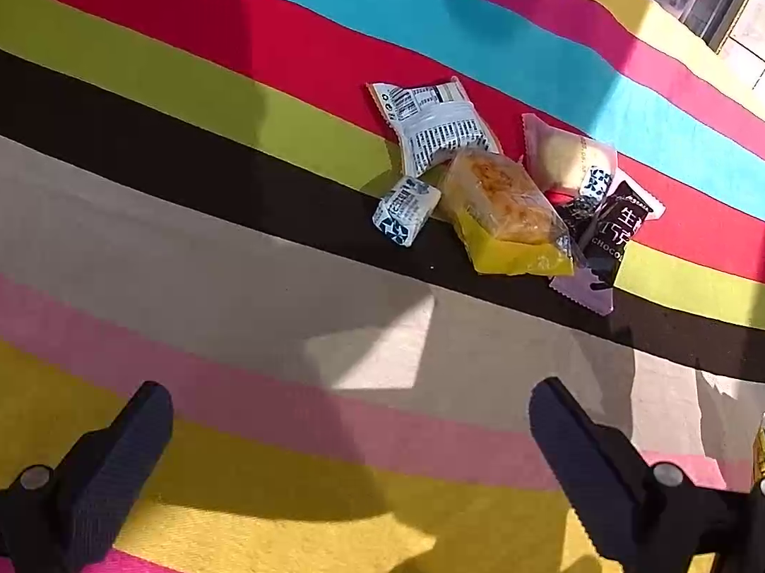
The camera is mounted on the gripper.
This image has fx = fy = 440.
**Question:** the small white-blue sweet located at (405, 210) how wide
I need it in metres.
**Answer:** 0.021 metres

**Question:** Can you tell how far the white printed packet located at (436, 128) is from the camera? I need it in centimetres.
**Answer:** 21.5 centimetres

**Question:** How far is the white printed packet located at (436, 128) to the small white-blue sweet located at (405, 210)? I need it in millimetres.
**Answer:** 58 millimetres

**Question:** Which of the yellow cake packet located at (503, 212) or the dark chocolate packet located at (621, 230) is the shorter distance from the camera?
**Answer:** the yellow cake packet

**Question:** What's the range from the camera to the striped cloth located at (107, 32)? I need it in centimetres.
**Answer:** 18.2 centimetres

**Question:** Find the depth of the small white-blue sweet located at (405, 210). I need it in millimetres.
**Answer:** 188 millimetres

